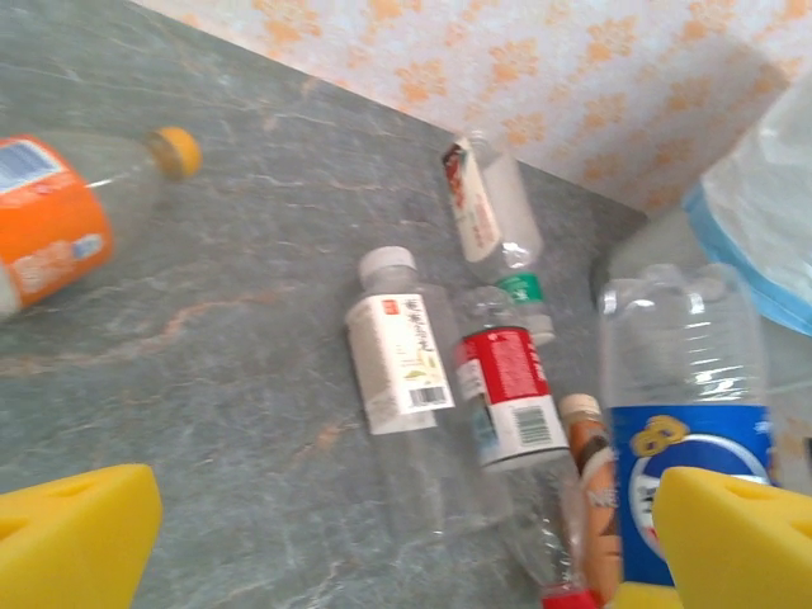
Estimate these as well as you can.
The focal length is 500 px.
Query: To put the white-labelled bottle at <500, 235> where the white cap at <378, 259> is, should it go right or left in the photo?
1. right 2. left
Result: 2.
Query: Hey, can you tell whether the gripper is left or right of the red-and-white label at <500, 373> in this picture?
1. right 2. left
Result: 2.
Query: In this view, is the orange bottle at <588, 434> located to the left of the fingertips?
1. Yes 2. No
Result: 2.
Query: can you tell me if the red-and-white label is down or up from the white cap at <378, 259> in the picture?
1. down 2. up
Result: 1.
Query: If you start at the orange bottle at <588, 434> and move toward the white-labelled bottle at <500, 235> in the picture, do you go down or up?
1. up 2. down
Result: 1.
